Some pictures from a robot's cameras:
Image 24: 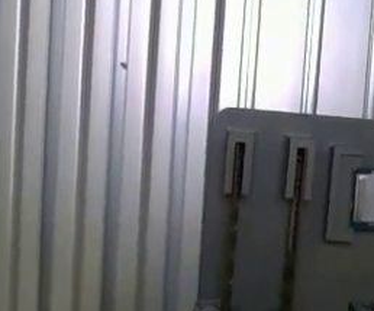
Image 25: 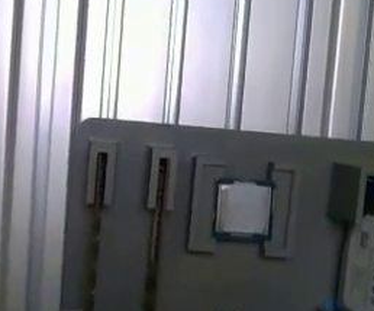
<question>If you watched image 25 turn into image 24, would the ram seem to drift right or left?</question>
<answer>right</answer>
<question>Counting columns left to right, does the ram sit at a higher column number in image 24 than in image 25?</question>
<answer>yes</answer>
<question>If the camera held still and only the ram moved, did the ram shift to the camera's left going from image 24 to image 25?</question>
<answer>yes</answer>
